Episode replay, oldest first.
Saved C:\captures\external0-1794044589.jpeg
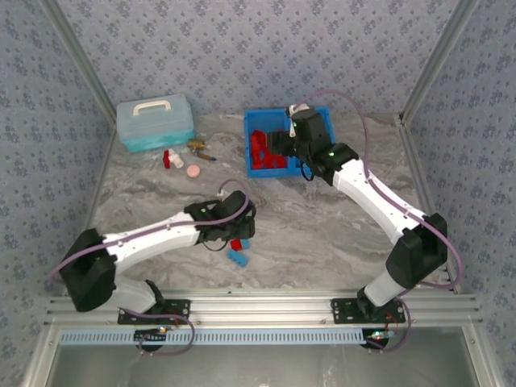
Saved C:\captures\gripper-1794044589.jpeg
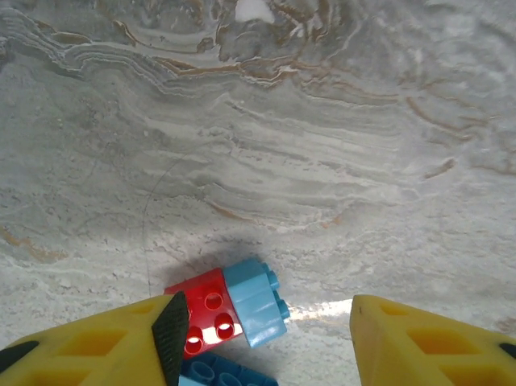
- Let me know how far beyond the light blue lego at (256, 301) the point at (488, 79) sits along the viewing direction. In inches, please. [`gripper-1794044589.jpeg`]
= 2.3
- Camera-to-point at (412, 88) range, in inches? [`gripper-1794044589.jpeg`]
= 7.6
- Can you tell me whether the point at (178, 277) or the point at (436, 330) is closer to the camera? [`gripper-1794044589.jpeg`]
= point at (436, 330)
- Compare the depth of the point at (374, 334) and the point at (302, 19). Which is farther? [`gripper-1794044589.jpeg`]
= point at (302, 19)
